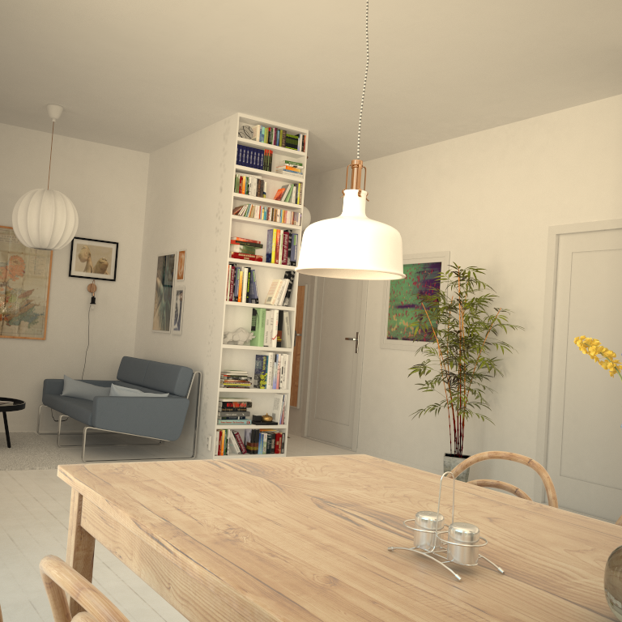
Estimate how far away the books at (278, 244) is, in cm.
626.2
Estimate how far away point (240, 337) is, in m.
5.965
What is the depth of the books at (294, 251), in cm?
633.9
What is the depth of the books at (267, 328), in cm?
619.6
